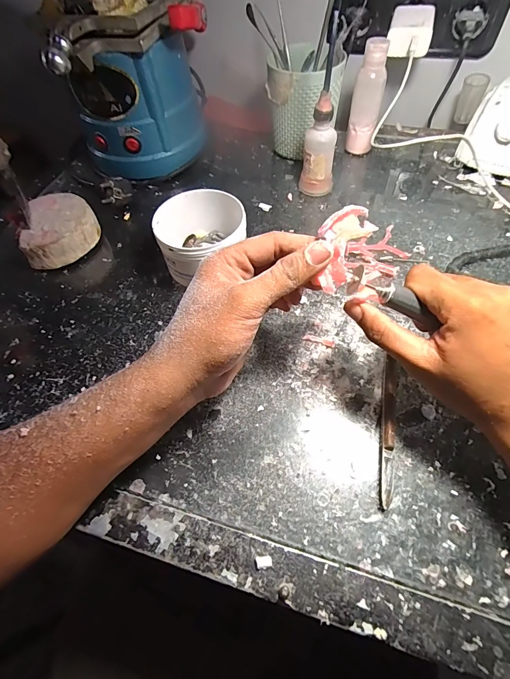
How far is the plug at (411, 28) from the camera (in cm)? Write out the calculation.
Opposite edges: (415, 4), (415, 58)
Physical size ≈ 6.8 cm
Apparent size = 58 - 4 = 54 px
Focal length ≈ 340 px
Distance = focal length * physical size / apparent size = 340 * 6.8 / 54 = 42.8 cm
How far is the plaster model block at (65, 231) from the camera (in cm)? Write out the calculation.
Opposite edges: (18, 234), (101, 234)
Physical size ≈ 9.9 cm
Apparent size = 101 - 18 = 83 px
Distance = focal length * physical size / apparent size = 340 * 9.9 / 83 = 40.6 cm
